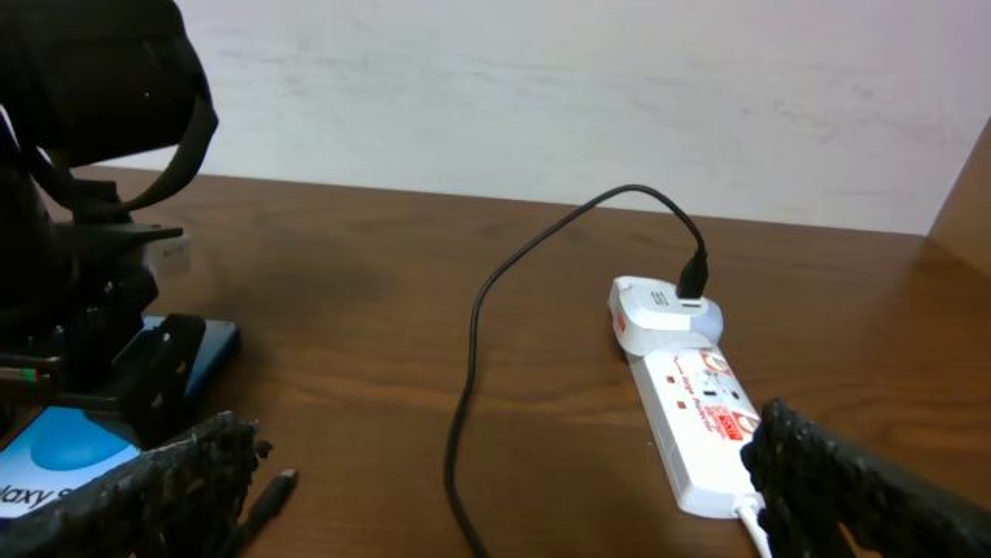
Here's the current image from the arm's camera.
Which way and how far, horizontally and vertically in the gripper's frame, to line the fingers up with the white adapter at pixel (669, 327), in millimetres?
121 millimetres right, 103 millimetres down.
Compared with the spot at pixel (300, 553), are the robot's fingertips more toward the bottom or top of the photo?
Top.
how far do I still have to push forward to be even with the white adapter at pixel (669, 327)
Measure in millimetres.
Approximately 227 millimetres.
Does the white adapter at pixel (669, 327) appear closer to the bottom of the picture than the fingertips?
No.
